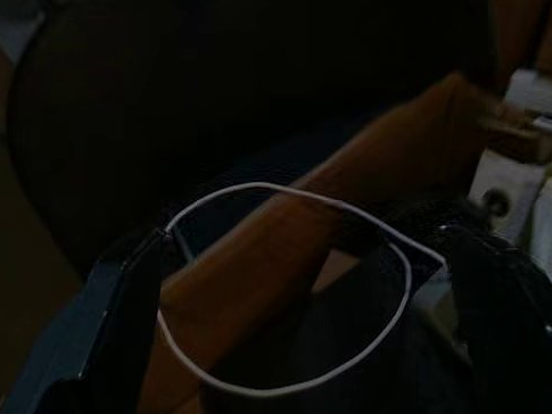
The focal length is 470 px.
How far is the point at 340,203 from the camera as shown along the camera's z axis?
0.39 metres

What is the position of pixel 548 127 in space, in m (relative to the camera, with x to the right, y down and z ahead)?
(0.206, -0.060, 0.348)

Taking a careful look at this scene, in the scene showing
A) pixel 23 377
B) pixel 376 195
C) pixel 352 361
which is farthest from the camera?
pixel 376 195

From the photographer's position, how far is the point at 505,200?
38.8 centimetres

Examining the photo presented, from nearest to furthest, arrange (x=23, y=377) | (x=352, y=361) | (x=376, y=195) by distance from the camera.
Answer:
(x=23, y=377) < (x=352, y=361) < (x=376, y=195)

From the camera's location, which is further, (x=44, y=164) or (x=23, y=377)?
(x=44, y=164)

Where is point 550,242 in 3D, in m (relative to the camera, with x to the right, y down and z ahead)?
(0.200, 0.026, 0.339)

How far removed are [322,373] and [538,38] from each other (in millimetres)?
895

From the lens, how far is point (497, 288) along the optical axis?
0.09m

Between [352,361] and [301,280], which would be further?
[301,280]

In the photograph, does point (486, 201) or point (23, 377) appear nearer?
point (23, 377)

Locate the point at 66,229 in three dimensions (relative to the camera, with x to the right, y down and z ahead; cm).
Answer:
(-16.9, 1.8, 37.2)

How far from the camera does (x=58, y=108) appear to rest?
1.080 ft

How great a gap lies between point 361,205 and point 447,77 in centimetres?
13.4

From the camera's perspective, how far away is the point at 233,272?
362 mm

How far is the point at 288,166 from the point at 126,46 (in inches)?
6.16

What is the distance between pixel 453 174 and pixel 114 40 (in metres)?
0.31

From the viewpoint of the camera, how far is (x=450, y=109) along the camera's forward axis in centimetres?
40.8

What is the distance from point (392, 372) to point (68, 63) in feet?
1.01

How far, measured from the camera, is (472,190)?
40.9cm

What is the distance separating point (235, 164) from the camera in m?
0.40

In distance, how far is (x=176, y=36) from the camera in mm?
336
